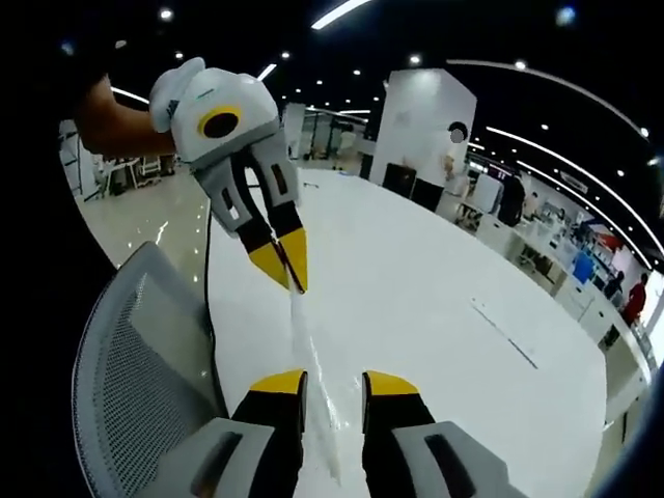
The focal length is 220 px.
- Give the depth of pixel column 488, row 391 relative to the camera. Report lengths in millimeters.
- around 261 mm
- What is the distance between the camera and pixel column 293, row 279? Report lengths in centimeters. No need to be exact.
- around 18 cm
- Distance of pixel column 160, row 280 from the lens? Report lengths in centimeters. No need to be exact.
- around 26 cm
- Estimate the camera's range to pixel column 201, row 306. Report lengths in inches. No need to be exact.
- around 13 in
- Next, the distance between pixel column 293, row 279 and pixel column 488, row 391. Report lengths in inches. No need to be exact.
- around 15 in
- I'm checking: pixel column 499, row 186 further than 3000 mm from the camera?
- no
